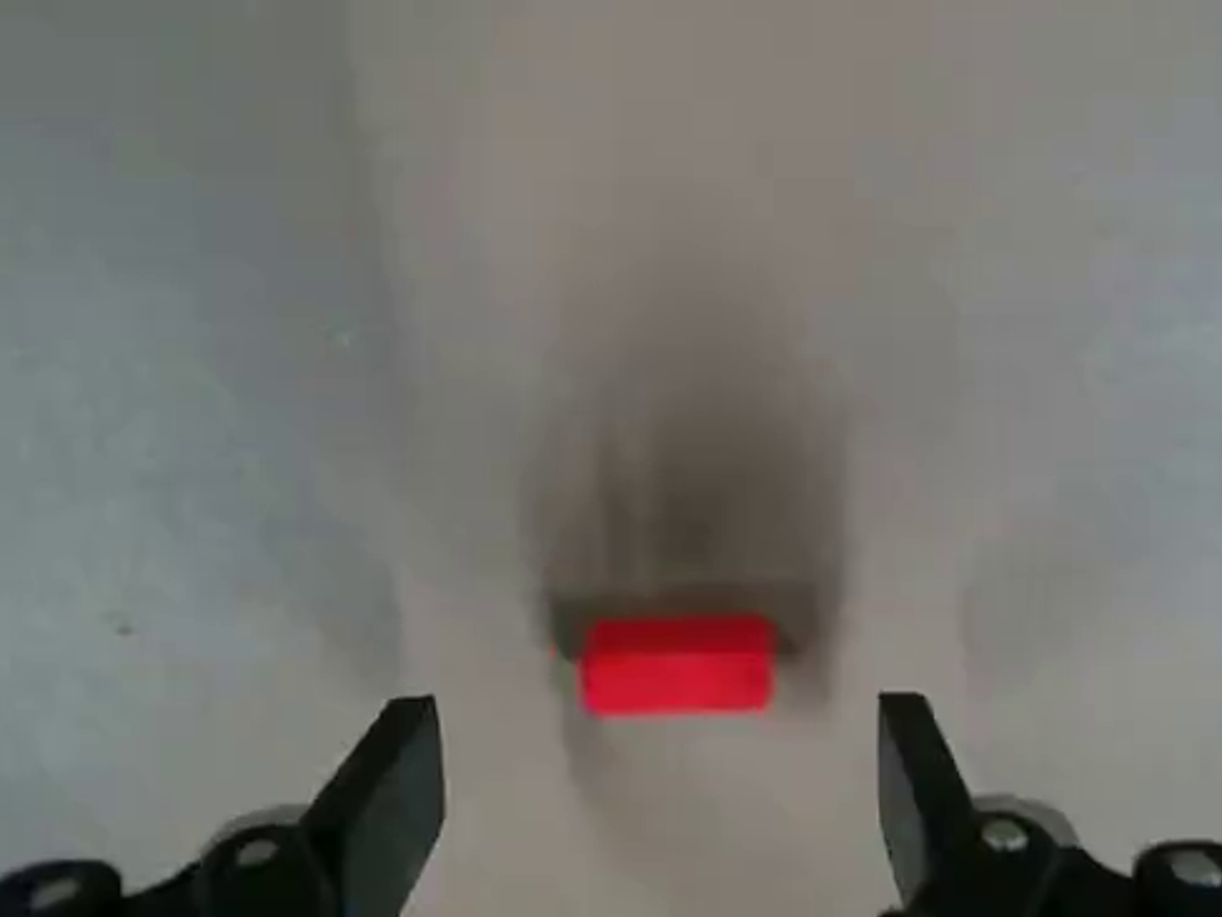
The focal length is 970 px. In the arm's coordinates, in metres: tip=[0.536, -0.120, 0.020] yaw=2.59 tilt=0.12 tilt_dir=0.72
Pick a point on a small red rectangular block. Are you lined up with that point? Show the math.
Small red rectangular block: at (674, 665)
Spot straight below the gripper: (669, 702)
Gap right in the image ≈ 0.002 m
Gap up in the image ≈ 0.007 m
Image right, in the arm's axes = (cos(yaw), sin(yaw)) = (cos(2.59), sin(2.59)) = (-0.852, 0.524)
Image up, in the arm's axes = (-sin(yaw), cos(yaw)) = (-0.524, -0.852)
Move = gap right × image right + gap up × image up = 0.002 × (-0.852, 0.524) + 0.007 × (-0.524, -0.852) = (-0.005, -0.005) m
New position = tip + move = (0.536, -0.120) + (-0.005, -0.005) = (0.531, -0.125) m
Distance to move = √((-0.005)² + (-0.005)²) = 0.007 m
Lined up (within 0.02 m)? 0.007 < 0.02, so yes
